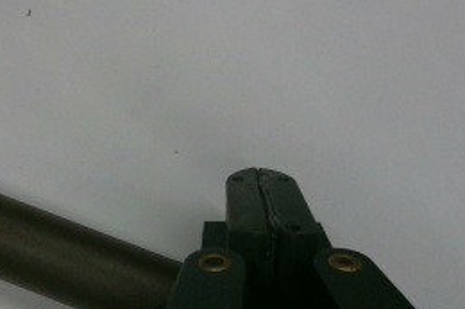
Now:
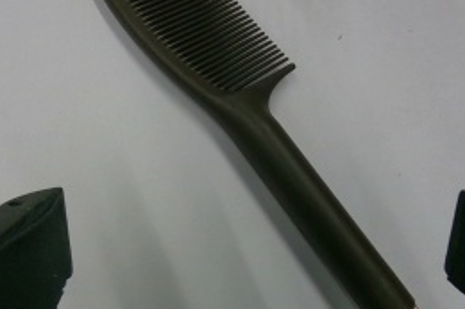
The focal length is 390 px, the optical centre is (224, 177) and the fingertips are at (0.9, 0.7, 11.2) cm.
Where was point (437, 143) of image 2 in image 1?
[215, 91]
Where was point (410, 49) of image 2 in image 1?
out of view
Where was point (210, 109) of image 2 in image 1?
out of view
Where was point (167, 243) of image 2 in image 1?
out of view
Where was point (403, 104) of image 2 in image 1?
[149, 61]
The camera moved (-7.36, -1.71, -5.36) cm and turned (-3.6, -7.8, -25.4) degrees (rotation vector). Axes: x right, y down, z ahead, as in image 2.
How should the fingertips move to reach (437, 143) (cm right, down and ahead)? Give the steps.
In image 1: (215, 91)
Lens distortion: small
Without the rotation = (215, 91) rotated by (3.6, 7.8, 25.4) degrees = (311, 81)
Disparity in x = 311 - 437 = -126 px
Pixels from centre = 311 - 224 = 87 px
Depth = (focal length · move right - pixels from centre · move ahead) / disparity = (390 · (-7.36) - 87 · (-5.36)) / (-126) = (-2870.4 - (-466.32)) / (-126) = -2404.08 / (-126) = 19.1 cm
Right of the camera = (x - centre x) · depth / focal length = (437 - 224) · 19.1 / 390 = 10.4 cm
Down from the camera = (y - centre y) · depth / focal length = (143 - 177) · 19.1 / 390 = -1.7 cm
Offset = (right, down, depth) - fingertips = (10.4, -1.7, 19.1) - (0.9, 0.7, 11.2) = (9.5, -2.4, 7.9) cm
Would closing now pinch that exact spot? no
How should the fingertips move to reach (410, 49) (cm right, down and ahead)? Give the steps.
In image 1: out of view, so can't triangulate
Estimated depth ≈ 19.8 cm
Right of the camera = (x - centre x) · depth / focal length = (410 - 224) · 19.8 / 390 = 9.4 cm
Down from the camera = (y - centre y) · depth / focal length = (49 - 177) · 19.8 / 390 = -6.5 cm
Offset = (right, down, depth) - fingertips = (9.4, -6.5, 19.8) - (0.9, 0.7, 11.2) = (8.5, -7.2, 8.6) cm
Would closing now pinch that exact spot? no
